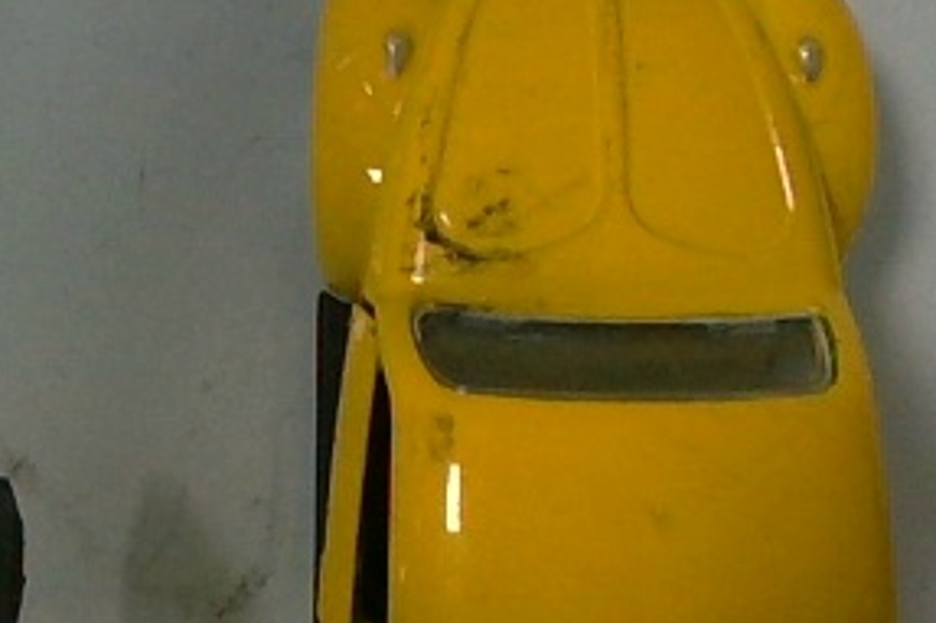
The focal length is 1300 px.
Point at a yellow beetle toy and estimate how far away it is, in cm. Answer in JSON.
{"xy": [618, 507], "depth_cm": 8.6}
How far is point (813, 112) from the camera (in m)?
0.104
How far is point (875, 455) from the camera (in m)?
0.093
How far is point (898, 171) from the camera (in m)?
0.137
